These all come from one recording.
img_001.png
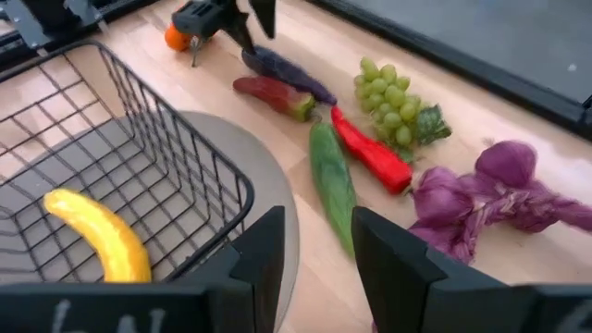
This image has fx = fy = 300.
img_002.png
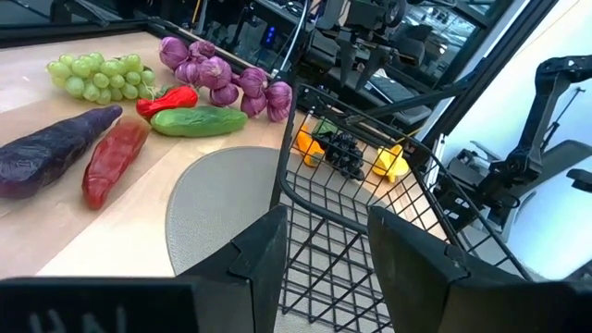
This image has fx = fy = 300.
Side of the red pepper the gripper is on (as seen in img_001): left
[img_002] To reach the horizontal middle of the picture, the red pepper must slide right.
